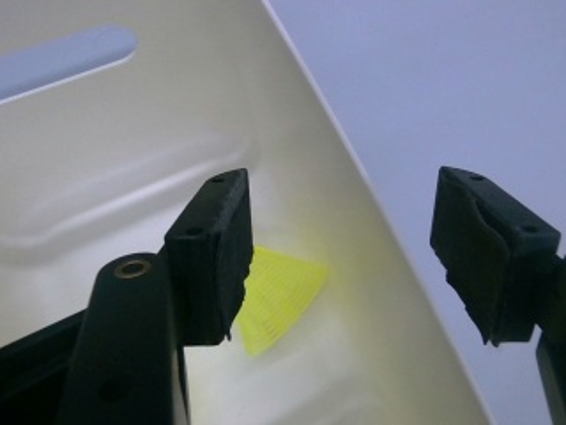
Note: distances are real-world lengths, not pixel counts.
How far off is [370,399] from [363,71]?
23.9 centimetres

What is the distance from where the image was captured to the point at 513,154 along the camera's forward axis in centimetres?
29.0

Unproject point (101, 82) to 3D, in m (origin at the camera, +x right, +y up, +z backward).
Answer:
(-0.090, 0.065, -0.199)

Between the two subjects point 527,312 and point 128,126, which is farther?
point 128,126

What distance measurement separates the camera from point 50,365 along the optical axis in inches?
2.70

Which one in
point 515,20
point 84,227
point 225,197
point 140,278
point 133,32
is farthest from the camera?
point 515,20

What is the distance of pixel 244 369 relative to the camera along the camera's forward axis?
9.52 inches

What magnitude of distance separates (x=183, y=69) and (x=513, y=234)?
0.19 metres

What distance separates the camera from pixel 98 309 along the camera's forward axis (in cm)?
6.6

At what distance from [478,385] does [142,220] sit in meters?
0.25

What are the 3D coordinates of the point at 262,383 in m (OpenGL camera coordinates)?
(-0.012, -0.106, -0.240)

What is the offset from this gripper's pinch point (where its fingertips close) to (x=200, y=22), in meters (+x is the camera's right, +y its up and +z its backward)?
(-0.052, 0.083, -0.073)

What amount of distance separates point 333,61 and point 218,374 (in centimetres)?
24.1

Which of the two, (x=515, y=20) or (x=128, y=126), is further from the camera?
(x=515, y=20)

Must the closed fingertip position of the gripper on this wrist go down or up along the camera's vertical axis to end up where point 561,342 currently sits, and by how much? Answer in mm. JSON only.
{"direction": "down", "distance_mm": 29}

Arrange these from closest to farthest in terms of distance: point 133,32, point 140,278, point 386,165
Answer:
point 140,278 < point 133,32 < point 386,165

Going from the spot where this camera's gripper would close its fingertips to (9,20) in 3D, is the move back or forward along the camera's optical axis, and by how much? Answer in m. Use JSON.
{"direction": "forward", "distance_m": 0.045}

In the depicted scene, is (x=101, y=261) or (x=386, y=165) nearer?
(x=101, y=261)

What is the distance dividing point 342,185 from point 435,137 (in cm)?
8.7

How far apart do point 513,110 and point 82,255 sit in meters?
0.34

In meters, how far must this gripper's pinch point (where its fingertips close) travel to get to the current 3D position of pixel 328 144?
0.18

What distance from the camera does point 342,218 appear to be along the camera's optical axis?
26.9 centimetres

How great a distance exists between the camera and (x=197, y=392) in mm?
238

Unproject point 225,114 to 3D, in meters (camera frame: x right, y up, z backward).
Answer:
(-0.037, 0.064, -0.253)

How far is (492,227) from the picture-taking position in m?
0.08

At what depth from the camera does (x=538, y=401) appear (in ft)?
0.81

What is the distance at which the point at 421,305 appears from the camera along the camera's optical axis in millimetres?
260
